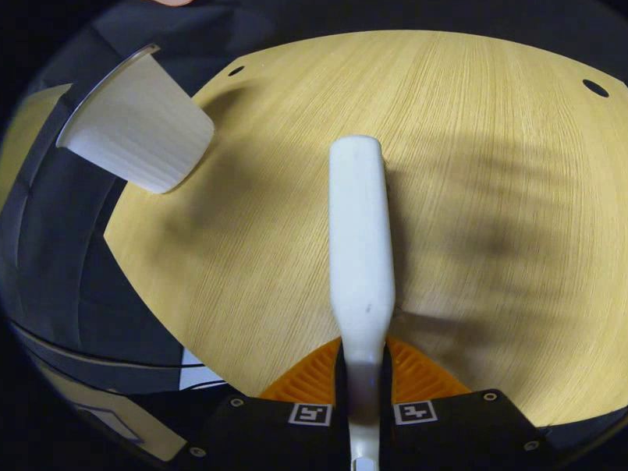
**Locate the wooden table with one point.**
<477, 200>

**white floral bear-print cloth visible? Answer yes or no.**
no

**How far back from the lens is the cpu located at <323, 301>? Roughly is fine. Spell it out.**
not found

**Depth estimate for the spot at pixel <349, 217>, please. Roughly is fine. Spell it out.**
twelve centimetres

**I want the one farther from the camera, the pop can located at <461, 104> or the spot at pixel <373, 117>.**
pop can not found

